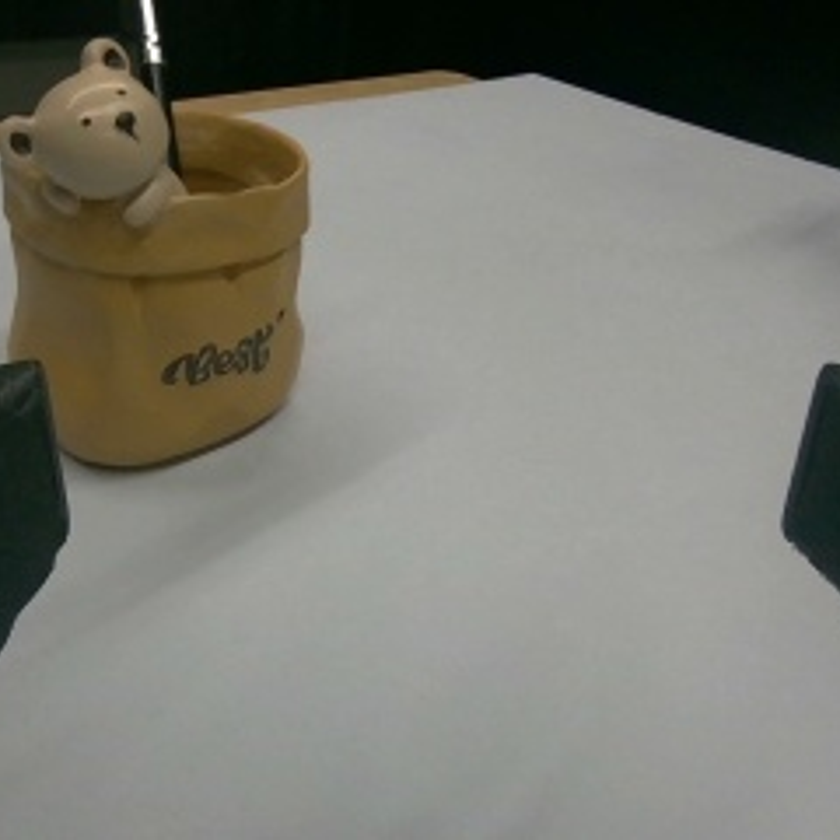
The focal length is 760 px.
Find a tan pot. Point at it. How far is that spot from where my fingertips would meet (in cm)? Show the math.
Where the fingertips would meet: at (440, 463), depth ≈ 11.2 cm
Tan pot: at (155, 323), depth ≈ 18.6 cm
Ahead = object depth − fingertip depth = 18.6 − 11.2 = 7.4 cm
Right of the fingertips ≈ -6.3 cm
Down from the fingertips ≈ -3.0 cm
Distance = √(ahead² + right² + down²) = √(7.4² + (-6.3)² + (-3.0)²) = 10.2 cm
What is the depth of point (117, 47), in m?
0.164
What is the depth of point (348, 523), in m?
0.203
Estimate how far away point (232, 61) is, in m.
2.163
